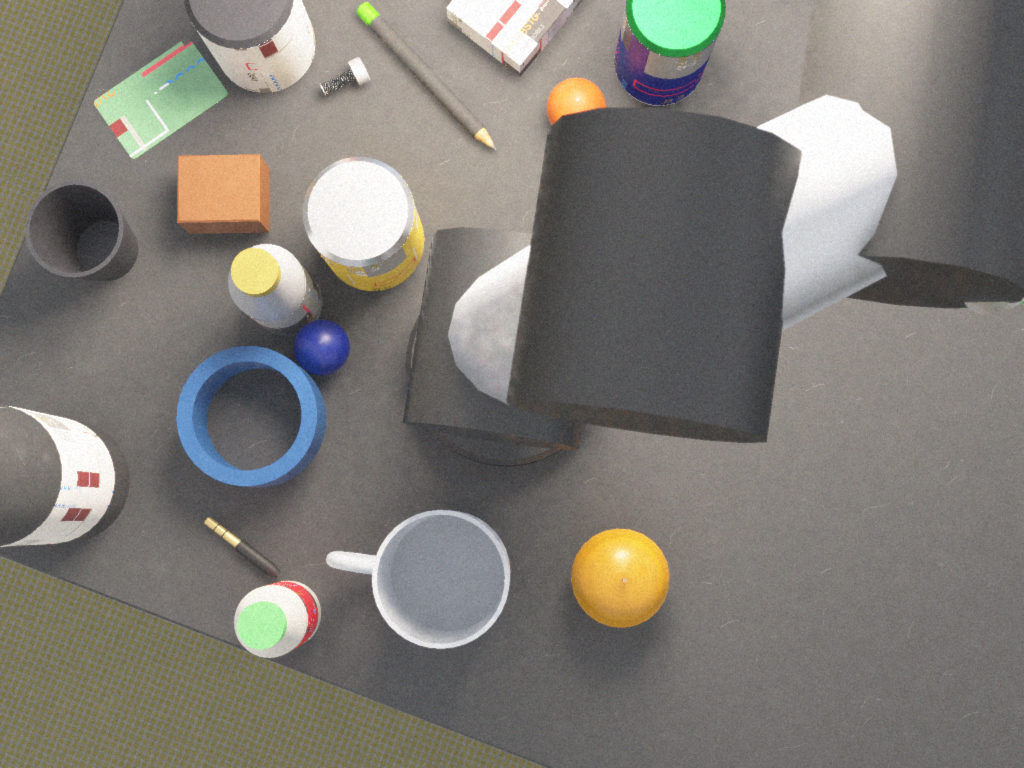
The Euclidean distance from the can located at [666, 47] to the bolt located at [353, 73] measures 24.4 cm.
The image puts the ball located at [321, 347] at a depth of 100.8 cm.
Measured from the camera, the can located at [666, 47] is 94.2 cm away.
